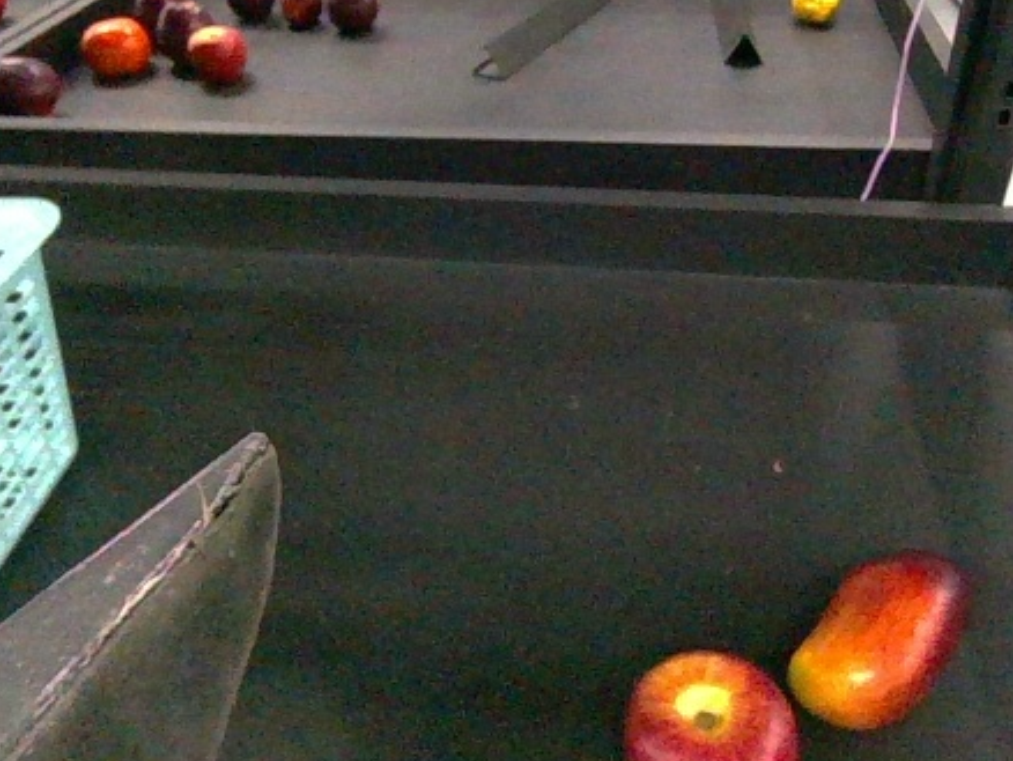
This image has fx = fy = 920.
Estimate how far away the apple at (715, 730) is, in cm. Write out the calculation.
Physical size ≈ 7.8 cm
Edge pixels: (625, 730), (796, 730)
Size in pixels = 796 - 625 = 171 px
Depth = focal length × physical size / size in pixels = 920 × 7.8 / 171 = 42.0 cm
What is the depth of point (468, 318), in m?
0.784
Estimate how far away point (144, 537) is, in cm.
7.7
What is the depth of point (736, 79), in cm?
117.8
